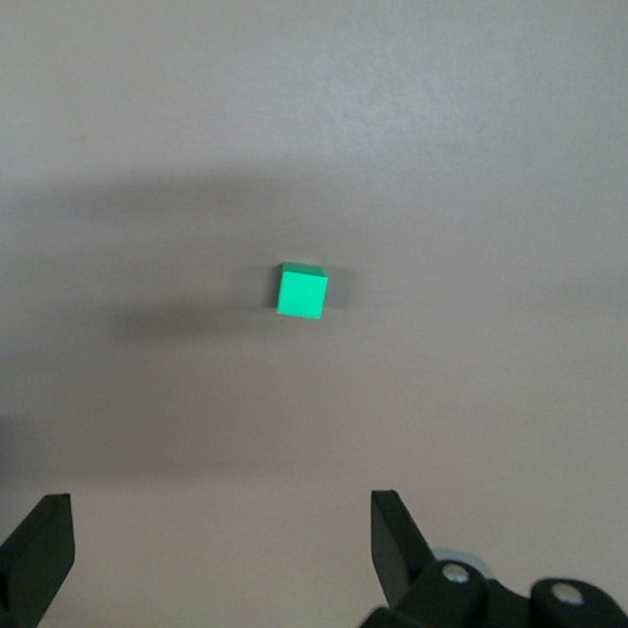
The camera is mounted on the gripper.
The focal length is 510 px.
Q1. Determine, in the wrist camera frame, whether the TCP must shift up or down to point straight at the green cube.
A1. up

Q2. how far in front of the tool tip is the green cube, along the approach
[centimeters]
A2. 24.9

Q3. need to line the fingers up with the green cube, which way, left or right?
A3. right

